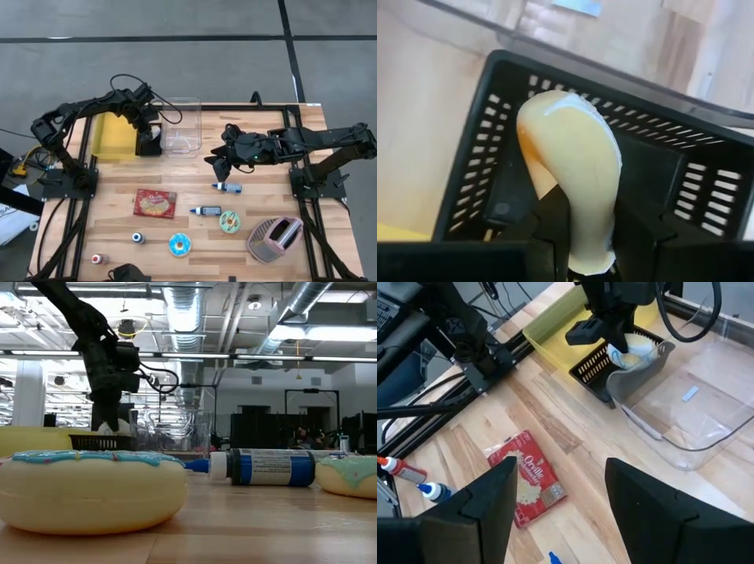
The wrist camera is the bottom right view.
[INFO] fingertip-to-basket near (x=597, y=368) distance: 17.4 inches
